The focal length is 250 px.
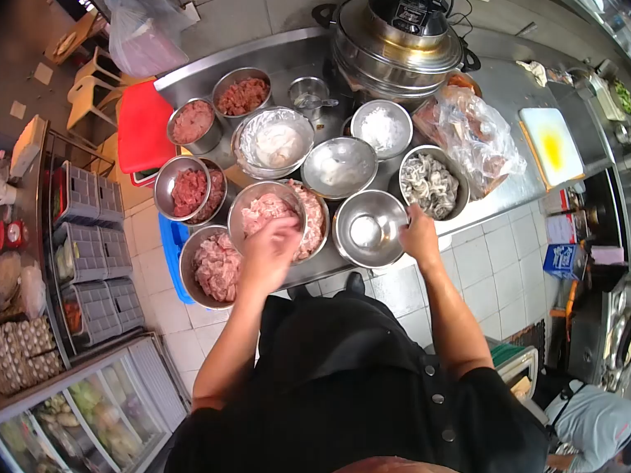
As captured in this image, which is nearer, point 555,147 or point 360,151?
point 360,151

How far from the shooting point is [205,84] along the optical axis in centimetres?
67.4

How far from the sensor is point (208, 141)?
2.249 ft

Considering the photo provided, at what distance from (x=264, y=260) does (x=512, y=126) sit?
1.06 metres

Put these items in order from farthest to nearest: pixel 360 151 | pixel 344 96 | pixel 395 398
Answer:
pixel 344 96
pixel 360 151
pixel 395 398

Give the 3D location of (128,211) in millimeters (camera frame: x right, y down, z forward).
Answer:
(-1510, -197, 1631)

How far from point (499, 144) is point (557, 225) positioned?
6.290 feet

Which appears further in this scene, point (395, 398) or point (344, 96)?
point (344, 96)

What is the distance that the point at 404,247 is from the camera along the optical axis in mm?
493

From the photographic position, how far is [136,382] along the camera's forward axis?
1074mm

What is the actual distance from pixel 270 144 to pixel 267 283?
37.6 cm

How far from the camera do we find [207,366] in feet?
1.19

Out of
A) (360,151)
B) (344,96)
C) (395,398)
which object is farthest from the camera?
(344,96)

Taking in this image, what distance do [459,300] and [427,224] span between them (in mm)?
168

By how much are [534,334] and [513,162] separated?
229.1 cm

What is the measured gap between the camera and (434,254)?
45.6 centimetres

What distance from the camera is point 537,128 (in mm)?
682

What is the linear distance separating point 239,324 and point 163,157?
0.78m

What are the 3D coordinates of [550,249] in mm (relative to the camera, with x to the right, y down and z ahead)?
(2105, 117, 1534)

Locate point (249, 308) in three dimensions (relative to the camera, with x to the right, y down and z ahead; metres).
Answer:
(-0.096, 0.105, 0.353)

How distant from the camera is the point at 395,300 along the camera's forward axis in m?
1.60

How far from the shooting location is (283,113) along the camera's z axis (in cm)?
56.5
